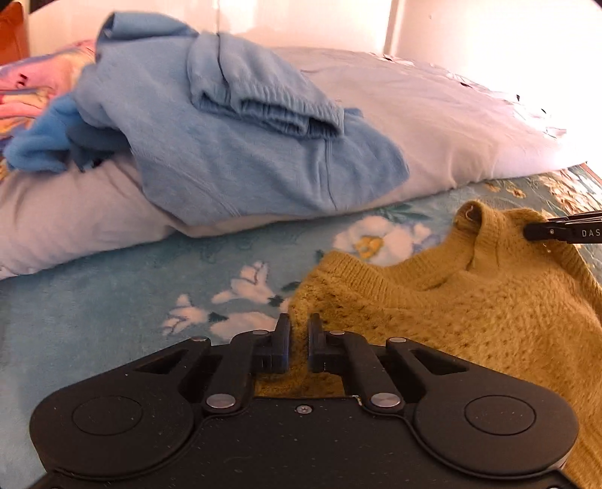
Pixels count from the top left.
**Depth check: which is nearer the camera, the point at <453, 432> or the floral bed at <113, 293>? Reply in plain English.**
Looks like the point at <453, 432>.

